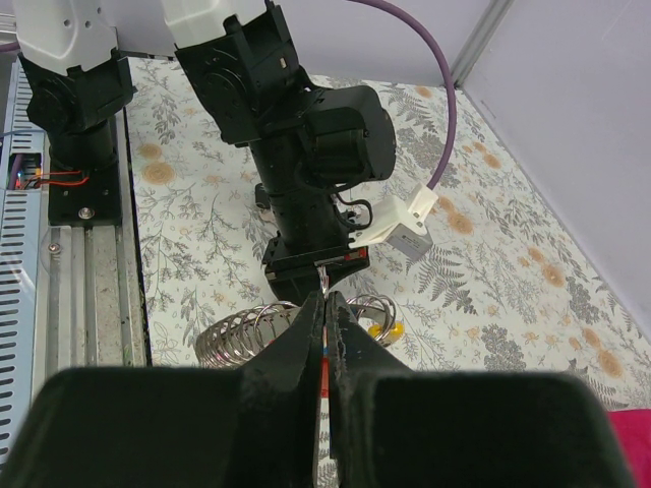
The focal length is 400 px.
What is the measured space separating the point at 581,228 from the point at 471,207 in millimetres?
231

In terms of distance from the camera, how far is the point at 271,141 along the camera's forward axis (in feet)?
1.015

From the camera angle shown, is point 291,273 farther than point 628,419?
No

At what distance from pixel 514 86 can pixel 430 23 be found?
218 mm

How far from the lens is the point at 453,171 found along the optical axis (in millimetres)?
712

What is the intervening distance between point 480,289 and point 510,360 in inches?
4.10

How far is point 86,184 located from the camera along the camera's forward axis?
0.452 metres

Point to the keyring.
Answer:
(239,341)

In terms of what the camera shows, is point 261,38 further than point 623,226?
No

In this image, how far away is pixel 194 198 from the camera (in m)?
0.500

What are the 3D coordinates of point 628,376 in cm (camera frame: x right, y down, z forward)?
(42.5, 18.2, 55.9)

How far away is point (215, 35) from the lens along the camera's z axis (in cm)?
26.2

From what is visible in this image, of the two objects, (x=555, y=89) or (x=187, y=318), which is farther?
(x=555, y=89)

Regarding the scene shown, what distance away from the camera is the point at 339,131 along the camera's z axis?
0.932ft

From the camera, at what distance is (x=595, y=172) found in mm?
693

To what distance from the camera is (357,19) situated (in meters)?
0.764

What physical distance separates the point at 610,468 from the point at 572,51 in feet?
2.892

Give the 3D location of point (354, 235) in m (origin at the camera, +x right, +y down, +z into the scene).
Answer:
(0.023, -0.012, 0.364)
